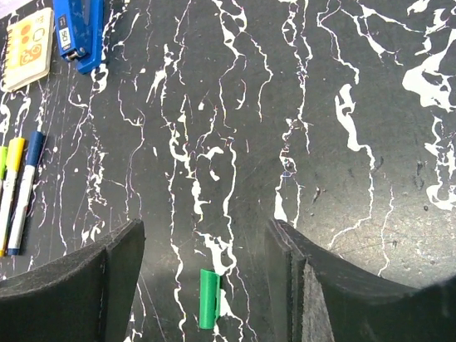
If a pan meant to centre the yellow-capped pen near (x=17, y=144) went the wrong way, which edge of the view would the yellow-capped pen near (x=17, y=144) drift toward, left or right?
1) right
2) left
2
Of the two sideways gaps around the green cap near (x=0, y=151), is the gap to the left border the smaller one?
1) yes
2) no
1
Judging by the camera image, is 'the gripper is not to the left of the blue-capped pen near (x=36, y=137)' false or true?
1) true
2) false
1
Which side of centre, left or right, is the only one the blue-capped pen near (x=36, y=137) is absent from?
1) left
2) right
2
